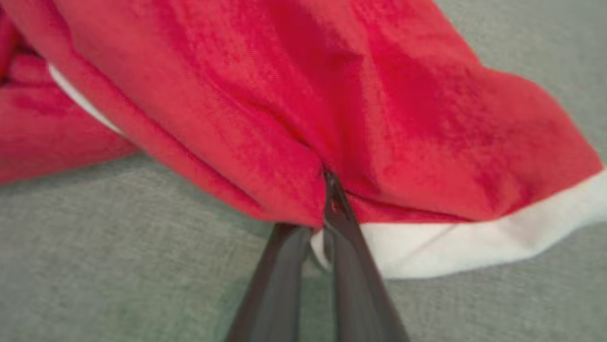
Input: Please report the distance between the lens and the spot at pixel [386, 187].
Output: 88 millimetres
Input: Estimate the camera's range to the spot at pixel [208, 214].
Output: 93 millimetres
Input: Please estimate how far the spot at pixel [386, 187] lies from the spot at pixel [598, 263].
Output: 100 millimetres
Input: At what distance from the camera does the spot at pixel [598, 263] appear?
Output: 100 millimetres
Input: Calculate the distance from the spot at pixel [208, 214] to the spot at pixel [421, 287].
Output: 79 millimetres
